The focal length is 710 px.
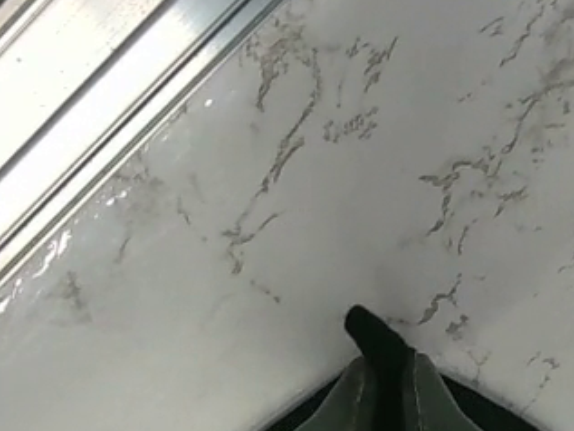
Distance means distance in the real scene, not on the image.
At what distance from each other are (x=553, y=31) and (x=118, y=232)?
3.59 inches

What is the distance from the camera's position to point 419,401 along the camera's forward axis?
110 millimetres

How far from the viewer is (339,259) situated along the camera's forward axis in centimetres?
14.4

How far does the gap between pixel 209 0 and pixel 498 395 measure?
101 millimetres

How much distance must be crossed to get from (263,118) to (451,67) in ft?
0.119

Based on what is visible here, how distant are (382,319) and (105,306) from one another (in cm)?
5.6

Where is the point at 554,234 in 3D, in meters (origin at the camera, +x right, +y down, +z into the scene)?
(0.055, 0.004, 0.141)

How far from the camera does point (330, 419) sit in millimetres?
104

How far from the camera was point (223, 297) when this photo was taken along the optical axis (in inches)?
5.77

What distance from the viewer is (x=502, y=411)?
0.502ft

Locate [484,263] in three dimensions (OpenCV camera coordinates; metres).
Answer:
(0.041, 0.010, 0.143)

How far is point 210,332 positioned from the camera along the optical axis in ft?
0.488

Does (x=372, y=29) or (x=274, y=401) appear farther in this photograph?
(x=274, y=401)

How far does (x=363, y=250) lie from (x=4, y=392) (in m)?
0.080

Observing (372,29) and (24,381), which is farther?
(24,381)

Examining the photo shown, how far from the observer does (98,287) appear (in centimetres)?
14.7

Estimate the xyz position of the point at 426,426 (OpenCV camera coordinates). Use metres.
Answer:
(0.020, 0.030, 0.098)

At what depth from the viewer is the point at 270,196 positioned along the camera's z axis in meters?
0.140

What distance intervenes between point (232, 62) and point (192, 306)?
49mm

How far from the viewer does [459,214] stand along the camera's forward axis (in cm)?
14.0
